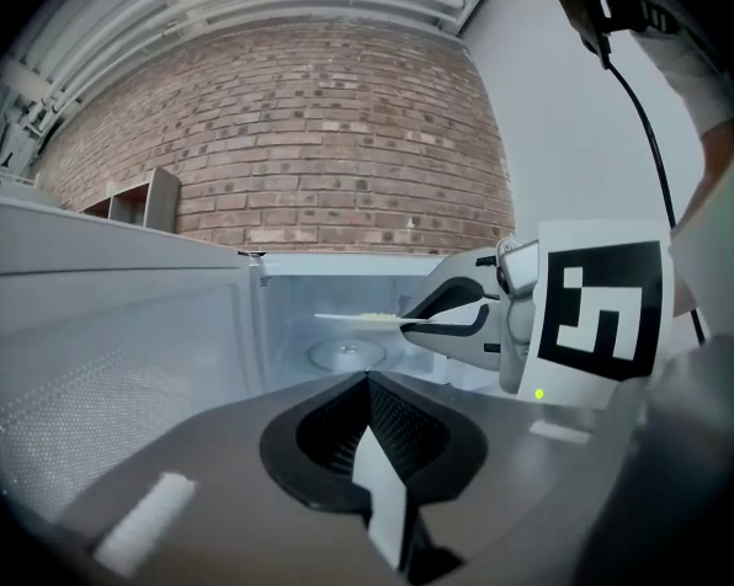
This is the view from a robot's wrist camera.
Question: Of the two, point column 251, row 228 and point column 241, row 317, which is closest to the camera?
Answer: Point column 241, row 317 is closest.

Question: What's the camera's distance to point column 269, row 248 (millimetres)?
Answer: The camera is 532 millimetres from point column 269, row 248.

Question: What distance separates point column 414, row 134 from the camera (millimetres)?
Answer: Somewhere near 558 millimetres.

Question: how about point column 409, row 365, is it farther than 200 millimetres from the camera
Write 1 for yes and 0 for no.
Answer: 1

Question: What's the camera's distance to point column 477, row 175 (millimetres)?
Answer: Around 619 millimetres.

